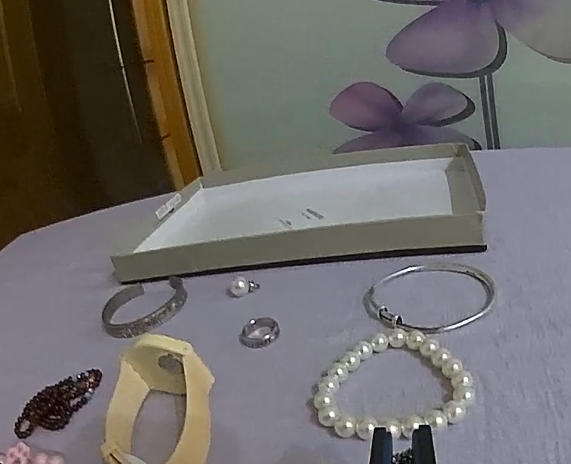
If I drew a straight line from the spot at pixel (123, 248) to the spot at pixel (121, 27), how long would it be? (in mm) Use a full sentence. Taking depth into account, the spot at pixel (123, 248) and the spot at pixel (121, 27) are 2510 millimeters apart.
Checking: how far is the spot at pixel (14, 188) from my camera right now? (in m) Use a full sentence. From the viewpoint of this photo, the spot at pixel (14, 188) is 1.512 meters away.
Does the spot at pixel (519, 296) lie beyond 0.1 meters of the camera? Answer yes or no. yes
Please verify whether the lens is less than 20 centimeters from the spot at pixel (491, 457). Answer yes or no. yes
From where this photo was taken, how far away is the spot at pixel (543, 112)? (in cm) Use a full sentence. The camera sees the spot at pixel (543, 112) at a depth of 75.0 centimeters.
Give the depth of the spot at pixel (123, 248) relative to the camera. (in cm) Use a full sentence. The camera sees the spot at pixel (123, 248) at a depth of 39.1 centimeters.
